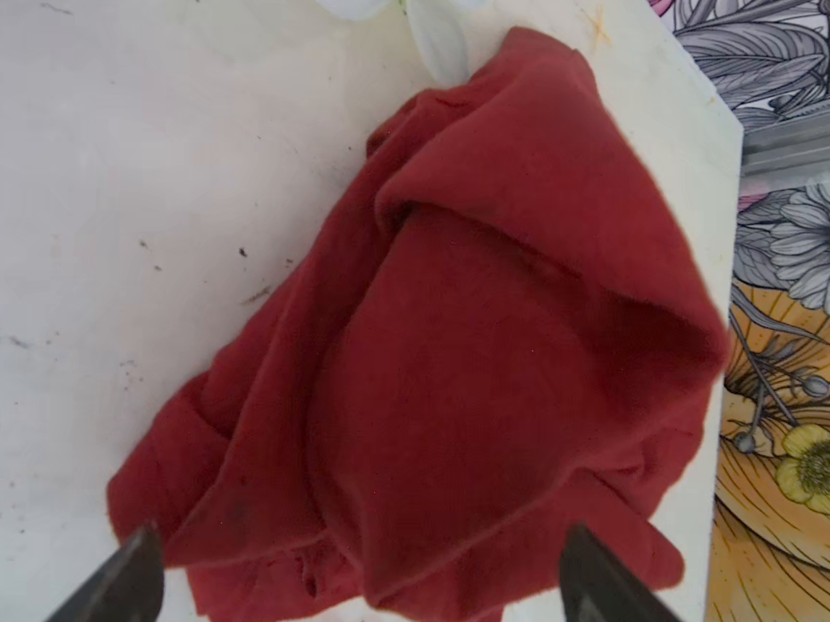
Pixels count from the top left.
the plain red soft cloth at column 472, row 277 side-to-side offset from the gripper axis:
right 28 mm
the plain red soft cloth forward distance from tips along the approach axis:
43 mm
gripper-frame up/down to the plain red soft cloth:
up 35 mm
